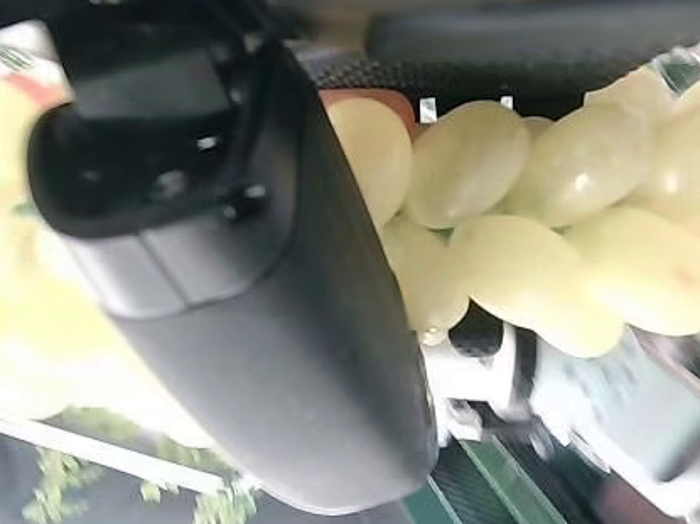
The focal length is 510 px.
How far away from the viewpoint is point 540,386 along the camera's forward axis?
0.744ft

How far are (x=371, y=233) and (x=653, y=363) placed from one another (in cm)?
21.9

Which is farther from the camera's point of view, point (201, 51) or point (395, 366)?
point (395, 366)

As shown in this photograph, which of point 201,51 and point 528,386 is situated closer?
point 201,51

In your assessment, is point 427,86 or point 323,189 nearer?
point 323,189

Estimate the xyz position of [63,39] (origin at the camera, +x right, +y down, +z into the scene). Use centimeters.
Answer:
(-2.8, -2.2, 5.3)

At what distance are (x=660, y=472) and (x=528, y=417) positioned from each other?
3.06 inches

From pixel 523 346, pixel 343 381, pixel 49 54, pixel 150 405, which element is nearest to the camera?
pixel 49 54

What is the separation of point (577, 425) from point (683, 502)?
0.081 meters

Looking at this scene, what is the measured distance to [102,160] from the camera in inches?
2.29

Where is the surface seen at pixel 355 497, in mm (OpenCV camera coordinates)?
(1, 45, 99)

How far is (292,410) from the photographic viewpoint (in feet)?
0.248

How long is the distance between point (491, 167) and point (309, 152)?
0.159ft

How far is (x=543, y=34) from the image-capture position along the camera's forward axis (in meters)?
0.057

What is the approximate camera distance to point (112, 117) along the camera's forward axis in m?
0.058

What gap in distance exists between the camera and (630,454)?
0.250 m

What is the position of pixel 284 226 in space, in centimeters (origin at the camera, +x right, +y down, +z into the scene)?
(-0.7, -0.4, 5.8)

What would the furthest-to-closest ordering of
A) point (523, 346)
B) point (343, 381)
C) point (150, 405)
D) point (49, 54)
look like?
point (523, 346)
point (150, 405)
point (343, 381)
point (49, 54)

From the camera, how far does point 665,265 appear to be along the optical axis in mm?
98

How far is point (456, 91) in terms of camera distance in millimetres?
97

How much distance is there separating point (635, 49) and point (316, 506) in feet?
0.319

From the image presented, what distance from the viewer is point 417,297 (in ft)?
0.335

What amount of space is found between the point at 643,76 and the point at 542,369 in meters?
0.149
